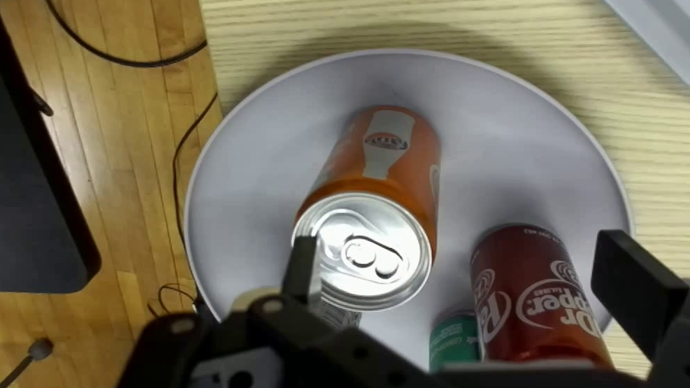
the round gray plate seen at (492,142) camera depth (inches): 10.5
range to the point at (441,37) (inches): 9.8
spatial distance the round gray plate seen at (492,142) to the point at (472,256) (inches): 2.9
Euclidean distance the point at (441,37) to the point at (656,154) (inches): 5.0
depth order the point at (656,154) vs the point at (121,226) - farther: point at (121,226)
